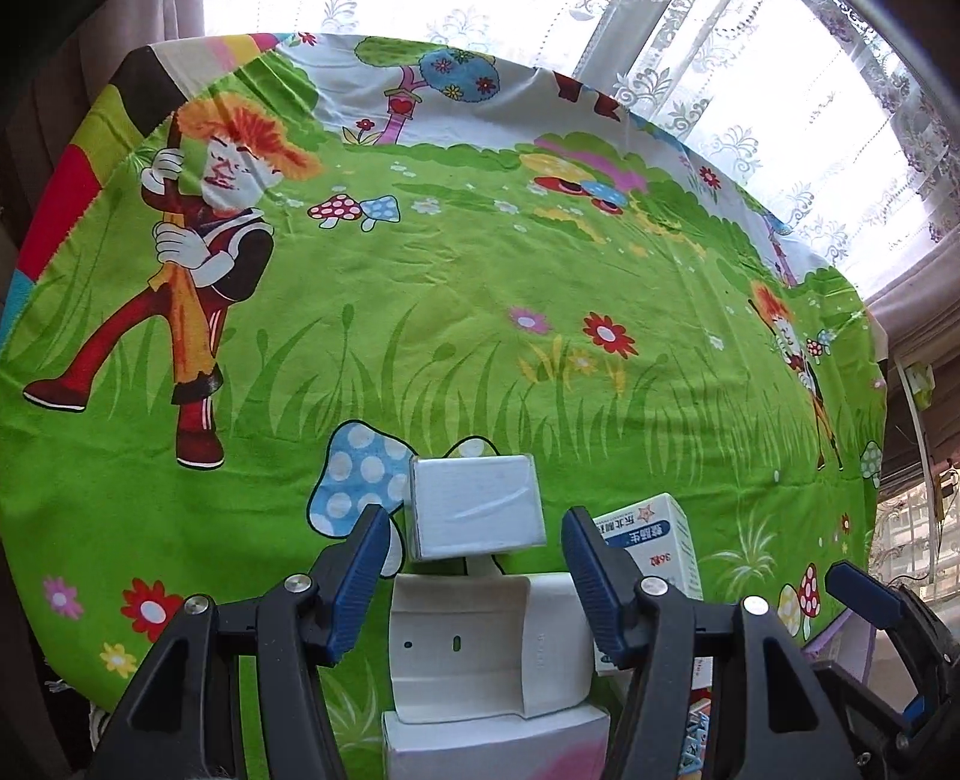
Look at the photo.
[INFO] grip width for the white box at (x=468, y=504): 4.4 centimetres
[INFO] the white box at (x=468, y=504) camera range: 11.9 centimetres
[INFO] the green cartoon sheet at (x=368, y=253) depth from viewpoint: 19.9 centimetres
